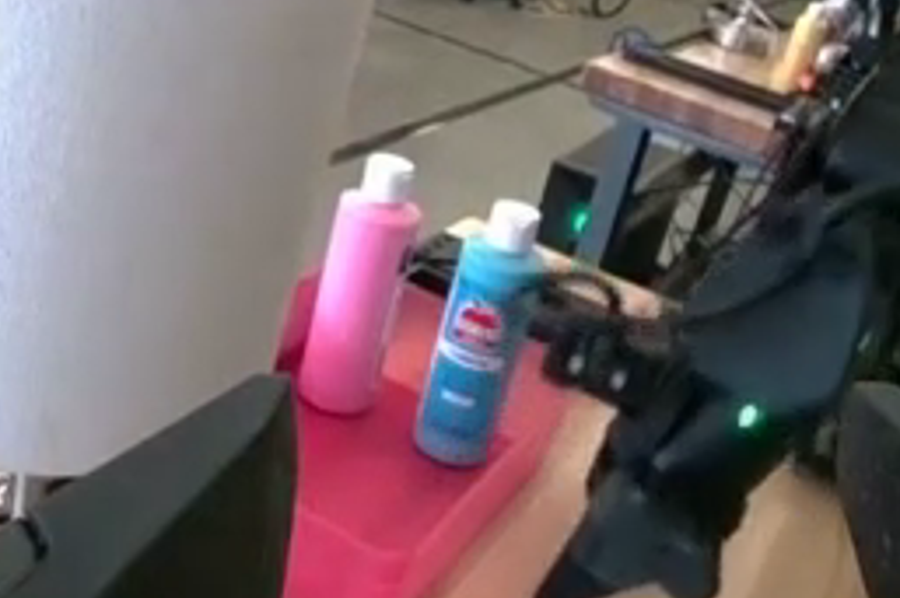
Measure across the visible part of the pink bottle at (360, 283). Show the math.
Physical span ~ 17.1 cm
Edges: (328, 412), (394, 154)
Span in the image = sqrt((394 - 328)**2 + (412 - 154)**2) = 266 px
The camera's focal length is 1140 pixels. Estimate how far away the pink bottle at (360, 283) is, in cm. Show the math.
Depth = focal length * physical span / span in the image = 1140 * 17.1 / 266 = 73.3 cm
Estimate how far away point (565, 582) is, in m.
0.51
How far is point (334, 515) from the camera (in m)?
0.63
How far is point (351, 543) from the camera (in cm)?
51.1
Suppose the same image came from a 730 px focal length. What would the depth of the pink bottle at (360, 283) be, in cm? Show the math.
Depth = focal length * physical span / span in the image = 730 * 17.1 / 266 = 46.9 cm
